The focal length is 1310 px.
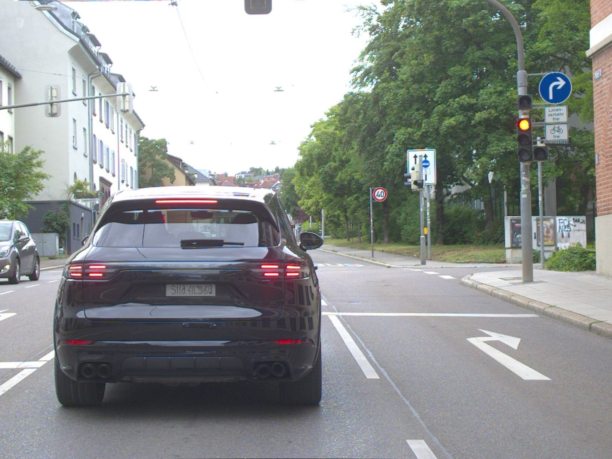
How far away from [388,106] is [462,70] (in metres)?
12.1

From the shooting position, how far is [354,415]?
9.62 meters

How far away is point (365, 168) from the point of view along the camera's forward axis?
67.0 metres

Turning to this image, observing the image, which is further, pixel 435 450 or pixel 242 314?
pixel 242 314

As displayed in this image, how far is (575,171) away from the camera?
1915 inches

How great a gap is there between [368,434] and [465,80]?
1573 inches

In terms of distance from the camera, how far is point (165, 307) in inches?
350

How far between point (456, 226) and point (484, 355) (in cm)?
5239

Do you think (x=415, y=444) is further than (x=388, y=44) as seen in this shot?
No

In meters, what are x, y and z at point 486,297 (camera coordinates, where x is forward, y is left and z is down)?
(22.98, -3.16, 1.19)

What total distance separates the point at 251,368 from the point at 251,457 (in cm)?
115

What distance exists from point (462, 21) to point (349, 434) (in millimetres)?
40038

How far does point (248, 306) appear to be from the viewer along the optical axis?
8.95 metres

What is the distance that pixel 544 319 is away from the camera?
18.6 metres

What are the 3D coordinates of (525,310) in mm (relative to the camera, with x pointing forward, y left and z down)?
(20116, -3352, 1237)

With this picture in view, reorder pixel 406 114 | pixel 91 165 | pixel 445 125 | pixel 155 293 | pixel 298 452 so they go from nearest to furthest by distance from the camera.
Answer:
pixel 298 452 → pixel 155 293 → pixel 445 125 → pixel 406 114 → pixel 91 165

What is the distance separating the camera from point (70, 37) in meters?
73.2

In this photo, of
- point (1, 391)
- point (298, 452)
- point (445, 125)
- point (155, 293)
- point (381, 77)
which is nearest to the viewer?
point (298, 452)

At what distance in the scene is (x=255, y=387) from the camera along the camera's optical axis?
31.2 ft

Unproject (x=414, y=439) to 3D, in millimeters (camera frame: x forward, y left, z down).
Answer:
(8635, -709, 1371)

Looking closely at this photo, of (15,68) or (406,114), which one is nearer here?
(406,114)

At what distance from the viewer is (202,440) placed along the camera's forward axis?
339 inches

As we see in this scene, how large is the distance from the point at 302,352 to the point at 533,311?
11690 mm
